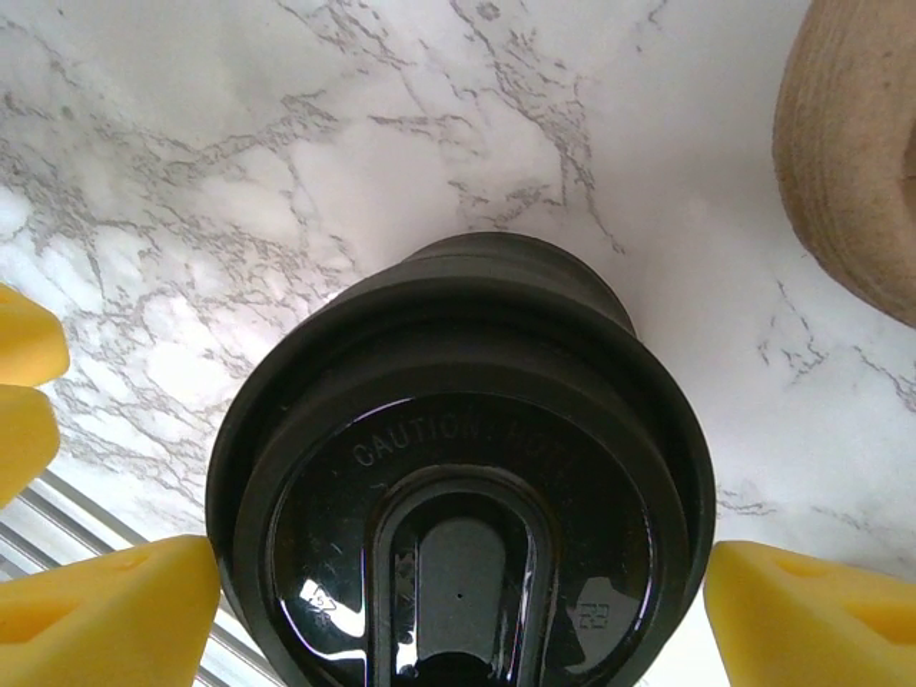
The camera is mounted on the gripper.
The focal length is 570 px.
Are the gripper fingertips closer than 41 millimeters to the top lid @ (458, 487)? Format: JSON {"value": true}
